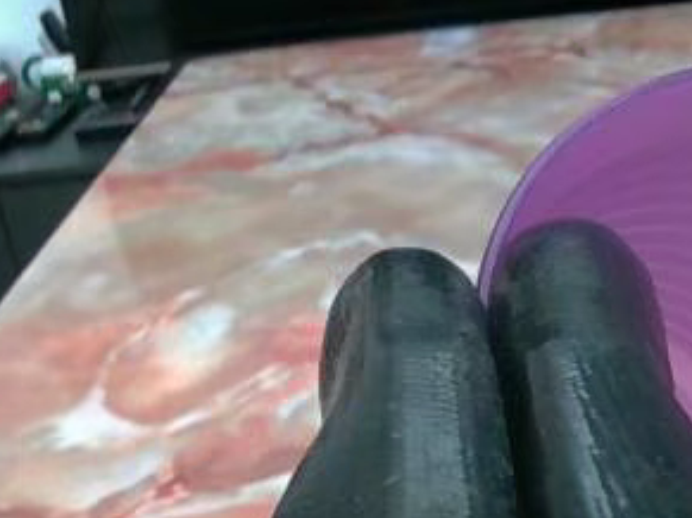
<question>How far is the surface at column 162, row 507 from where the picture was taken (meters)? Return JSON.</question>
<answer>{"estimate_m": 0.32}</answer>
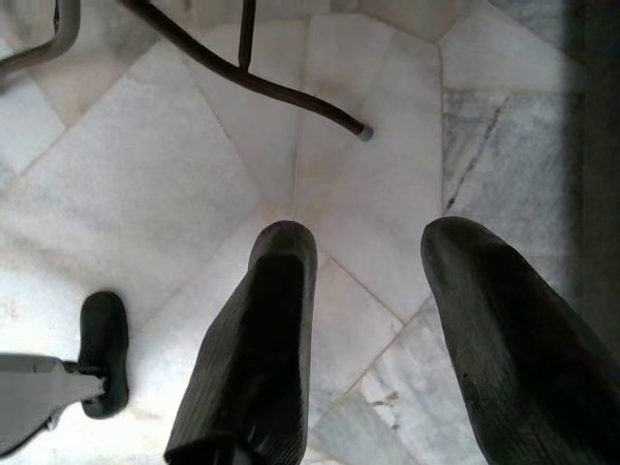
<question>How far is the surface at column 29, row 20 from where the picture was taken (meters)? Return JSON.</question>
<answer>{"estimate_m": 0.65}</answer>
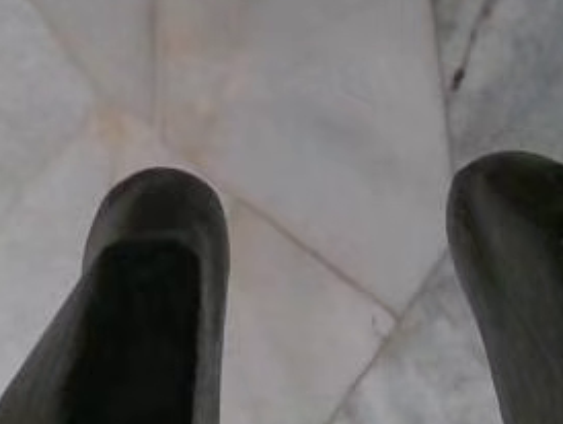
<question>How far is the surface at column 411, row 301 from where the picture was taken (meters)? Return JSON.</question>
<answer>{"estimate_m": 0.70}</answer>
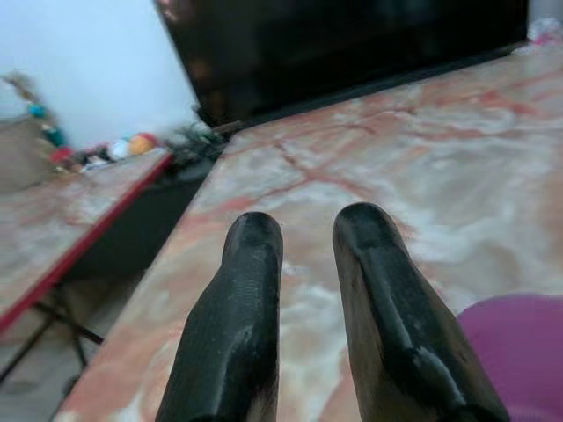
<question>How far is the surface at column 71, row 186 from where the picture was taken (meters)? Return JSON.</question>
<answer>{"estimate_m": 0.90}</answer>
